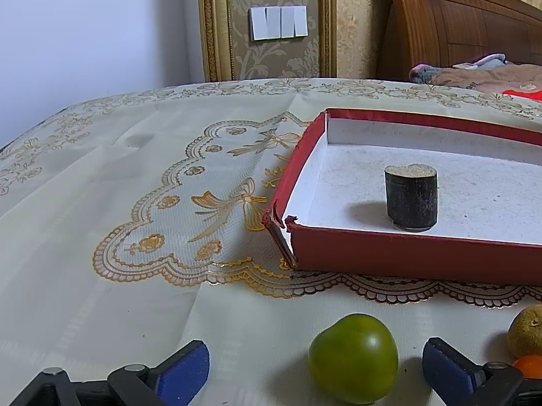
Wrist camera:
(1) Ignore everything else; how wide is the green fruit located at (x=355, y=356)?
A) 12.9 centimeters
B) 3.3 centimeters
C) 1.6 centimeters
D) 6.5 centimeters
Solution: B
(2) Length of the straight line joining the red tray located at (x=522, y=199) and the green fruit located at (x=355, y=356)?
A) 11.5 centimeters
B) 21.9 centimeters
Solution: B
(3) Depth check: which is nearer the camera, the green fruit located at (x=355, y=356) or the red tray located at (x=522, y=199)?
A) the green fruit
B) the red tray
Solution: A
